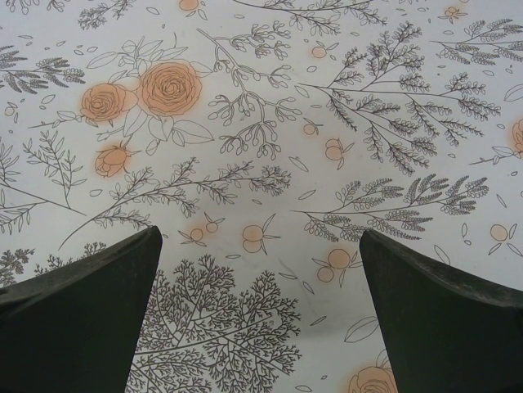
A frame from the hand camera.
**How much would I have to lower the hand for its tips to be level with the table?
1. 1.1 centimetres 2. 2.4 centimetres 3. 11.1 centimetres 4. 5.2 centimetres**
2

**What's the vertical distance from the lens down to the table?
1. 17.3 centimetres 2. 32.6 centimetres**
1

